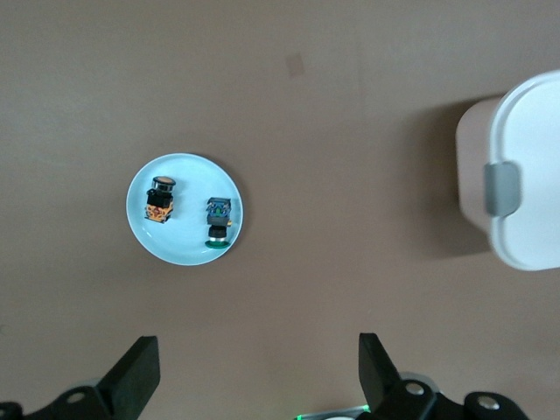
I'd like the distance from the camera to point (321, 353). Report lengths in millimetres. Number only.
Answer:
634
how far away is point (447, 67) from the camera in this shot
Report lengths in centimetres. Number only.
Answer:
50.0
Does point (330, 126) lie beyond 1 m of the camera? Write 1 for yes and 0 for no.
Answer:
0
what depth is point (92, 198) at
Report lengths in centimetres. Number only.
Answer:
54.9
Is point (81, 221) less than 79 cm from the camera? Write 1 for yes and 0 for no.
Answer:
1
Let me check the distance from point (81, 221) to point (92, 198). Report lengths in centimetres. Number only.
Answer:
4.7
